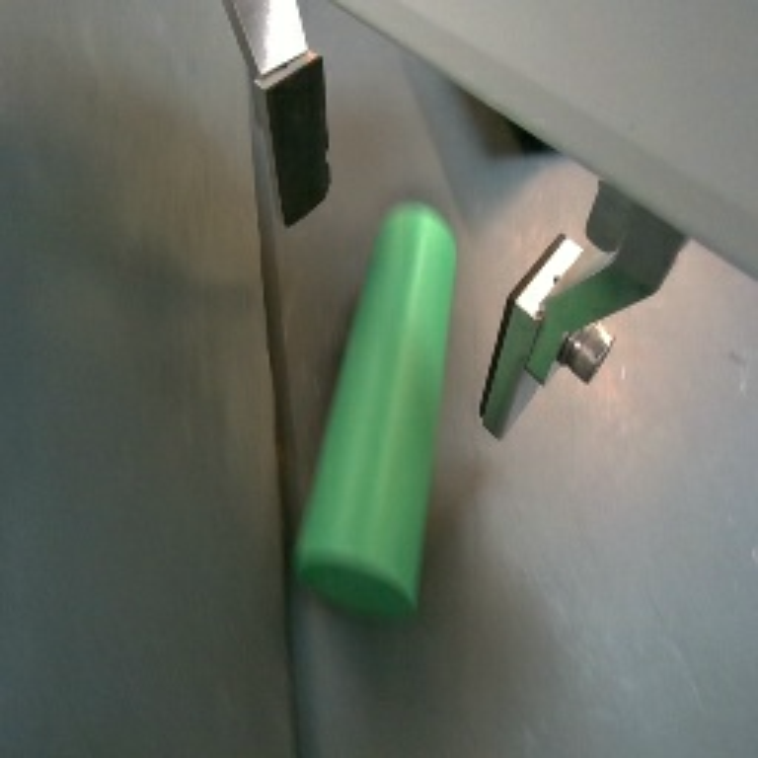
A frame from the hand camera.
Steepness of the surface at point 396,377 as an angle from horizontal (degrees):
9°
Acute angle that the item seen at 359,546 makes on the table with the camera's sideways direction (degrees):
78°
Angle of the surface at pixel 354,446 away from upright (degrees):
76°
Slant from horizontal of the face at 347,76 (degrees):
0°
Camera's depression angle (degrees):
54°
